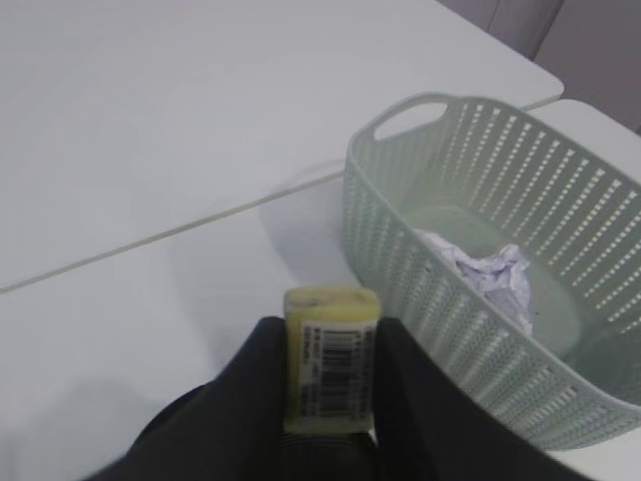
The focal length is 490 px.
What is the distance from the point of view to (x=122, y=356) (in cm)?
27.1

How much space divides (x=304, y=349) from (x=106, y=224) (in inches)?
10.46

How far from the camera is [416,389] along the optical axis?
0.279 feet

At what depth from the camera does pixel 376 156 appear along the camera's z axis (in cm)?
31.5

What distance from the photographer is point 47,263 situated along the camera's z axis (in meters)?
0.305

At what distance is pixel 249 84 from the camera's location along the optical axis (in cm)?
47.7

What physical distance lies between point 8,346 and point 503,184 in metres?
0.331

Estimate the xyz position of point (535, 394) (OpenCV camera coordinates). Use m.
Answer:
(0.095, 0.076, 0.221)

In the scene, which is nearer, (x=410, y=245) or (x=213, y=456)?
(x=213, y=456)

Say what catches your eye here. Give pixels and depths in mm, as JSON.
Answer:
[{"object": "eraser", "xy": [330, 358], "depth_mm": 109}]

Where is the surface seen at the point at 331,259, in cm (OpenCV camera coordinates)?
(0.7, 2.4, 34.2)

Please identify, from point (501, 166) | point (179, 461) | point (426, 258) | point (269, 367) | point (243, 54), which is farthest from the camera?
point (243, 54)

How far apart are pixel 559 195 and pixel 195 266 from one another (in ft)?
0.817

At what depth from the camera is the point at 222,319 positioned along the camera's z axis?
0.972 ft

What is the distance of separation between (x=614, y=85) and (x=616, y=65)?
5.6 centimetres

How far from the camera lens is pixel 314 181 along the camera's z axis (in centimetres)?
39.4

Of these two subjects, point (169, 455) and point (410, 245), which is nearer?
point (169, 455)

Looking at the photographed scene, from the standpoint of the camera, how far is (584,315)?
1.100 feet
